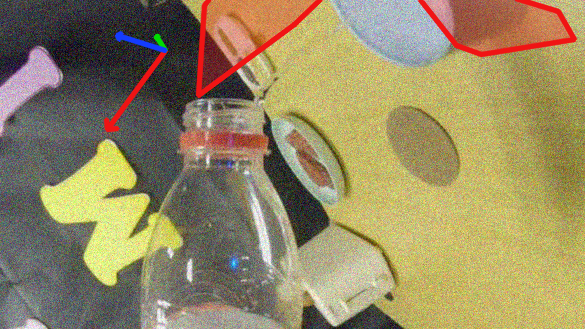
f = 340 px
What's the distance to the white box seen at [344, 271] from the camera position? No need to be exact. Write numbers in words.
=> Five hundred fifty-one millimetres.
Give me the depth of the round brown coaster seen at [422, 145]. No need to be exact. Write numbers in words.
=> Three hundred thirty-nine millimetres.
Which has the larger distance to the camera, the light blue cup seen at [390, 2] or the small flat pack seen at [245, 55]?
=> The small flat pack.
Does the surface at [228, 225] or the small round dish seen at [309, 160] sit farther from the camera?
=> The small round dish seen at [309, 160].
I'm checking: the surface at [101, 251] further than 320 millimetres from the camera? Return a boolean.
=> True
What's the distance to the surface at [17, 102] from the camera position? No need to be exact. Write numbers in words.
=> Six hundred sixty-two millimetres.
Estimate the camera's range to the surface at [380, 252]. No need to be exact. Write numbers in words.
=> Five hundred eighty-three millimetres.
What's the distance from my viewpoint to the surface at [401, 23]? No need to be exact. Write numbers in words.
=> One hundred fifty-one millimetres.
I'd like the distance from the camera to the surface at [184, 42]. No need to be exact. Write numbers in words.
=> Seven hundred fifty millimetres.
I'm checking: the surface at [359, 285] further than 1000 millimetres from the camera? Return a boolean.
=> False
